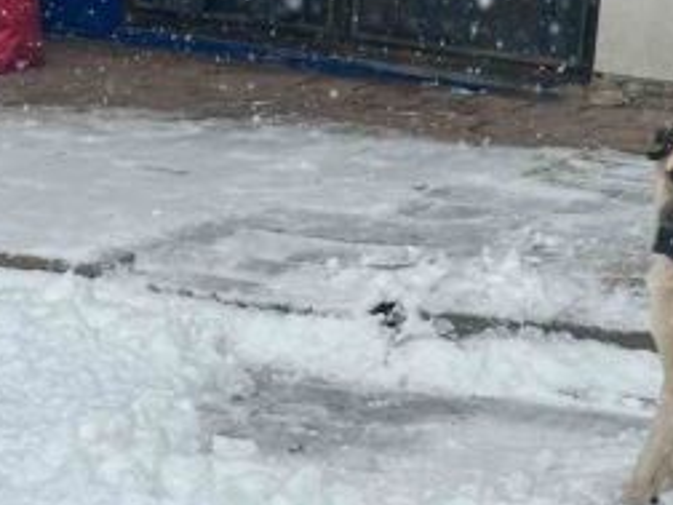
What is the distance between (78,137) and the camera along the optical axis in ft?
35.5

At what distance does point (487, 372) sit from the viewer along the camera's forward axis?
24.8 feet

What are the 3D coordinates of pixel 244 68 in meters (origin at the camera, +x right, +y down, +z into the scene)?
(-0.54, -1.08, 13.10)

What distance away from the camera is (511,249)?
29.0 feet

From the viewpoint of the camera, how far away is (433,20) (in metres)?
12.9

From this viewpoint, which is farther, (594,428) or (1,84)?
(1,84)

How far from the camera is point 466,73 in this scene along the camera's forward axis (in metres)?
12.8

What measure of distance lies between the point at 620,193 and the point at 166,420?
12.9 feet

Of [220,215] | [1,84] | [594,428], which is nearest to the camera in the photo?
[594,428]

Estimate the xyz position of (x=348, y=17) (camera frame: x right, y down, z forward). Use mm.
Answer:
(69, -1372, 13065)

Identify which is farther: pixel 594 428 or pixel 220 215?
pixel 220 215

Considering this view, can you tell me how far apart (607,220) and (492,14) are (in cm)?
349

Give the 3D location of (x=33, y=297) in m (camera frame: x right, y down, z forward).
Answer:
(-1.04, 0.15, 7.82)

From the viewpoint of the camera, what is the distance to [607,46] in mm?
12345

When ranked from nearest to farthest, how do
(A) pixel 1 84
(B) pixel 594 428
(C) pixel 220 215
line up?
(B) pixel 594 428, (C) pixel 220 215, (A) pixel 1 84

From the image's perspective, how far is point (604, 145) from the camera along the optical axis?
11.2 meters

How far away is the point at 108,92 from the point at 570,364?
5043 millimetres

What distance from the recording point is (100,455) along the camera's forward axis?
20.2ft

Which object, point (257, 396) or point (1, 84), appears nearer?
point (257, 396)

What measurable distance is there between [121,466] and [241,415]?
1006mm

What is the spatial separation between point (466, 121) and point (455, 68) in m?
1.13

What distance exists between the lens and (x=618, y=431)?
23.1ft

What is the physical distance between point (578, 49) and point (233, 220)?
12.6 ft
